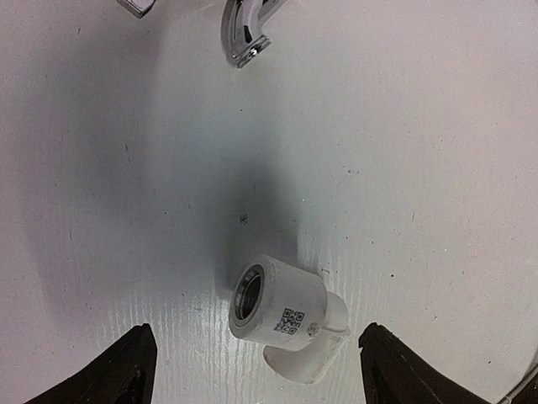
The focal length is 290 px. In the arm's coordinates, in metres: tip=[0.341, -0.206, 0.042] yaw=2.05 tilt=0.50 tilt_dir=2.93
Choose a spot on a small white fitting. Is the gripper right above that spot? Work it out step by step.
Small white fitting: pixel (282, 307)
Spot straight below the gripper: (254, 329)
Offset right in the picture ≈ 0.010 m
Offset up in the picture ≈ 0.010 m
Picture right, in the arm's axes = (cos(yaw), sin(yaw)) = (cos(2.05), sin(2.05)) = (-0.461, 0.887)
Picture up, in the arm's axes = (-sin(yaw), cos(yaw)) = (-0.887, -0.461)
Move = offset right × picture right + offset up × picture up = 0.010 × (-0.461, 0.887) + 0.010 × (-0.887, -0.461) = (-0.013, 0.004) m
New position = tip + move = (0.341, -0.206) + (-0.013, 0.004) = (0.328, -0.202) m
Distance to move = √((-0.013)² + 0.004²) = 0.014 m
Lined up (within 0.02 m)? 0.014 < 0.02, so yes
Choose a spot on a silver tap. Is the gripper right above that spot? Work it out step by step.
Silver tap: pixel (245, 16)
Spot straight below the gripper: (254, 329)
Offset right in the picture ≈ 0.001 m
Offset up in the picture ≈ 0.130 m
Picture right, in the arm's axes = (cos(yaw), sin(yaw)) = (cos(2.05), sin(2.05)) = (-0.461, 0.887)
Picture up, in the arm's axes = (-sin(yaw), cos(yaw)) = (-0.887, -0.461)
Move = offset right × picture right + offset up × picture up = 0.001 × (-0.461, 0.887) + 0.130 × (-0.887, -0.461) = (-0.116, -0.059) m
New position = tip + move = (0.341, -0.206) + (-0.116, -0.059) = (0.225, -0.265) m
Distance to move = √((-0.116)² + (-0.059)²) = 0.130 m
Lined up (within 0.02 m)? 0.130 ≥ 0.02, so no
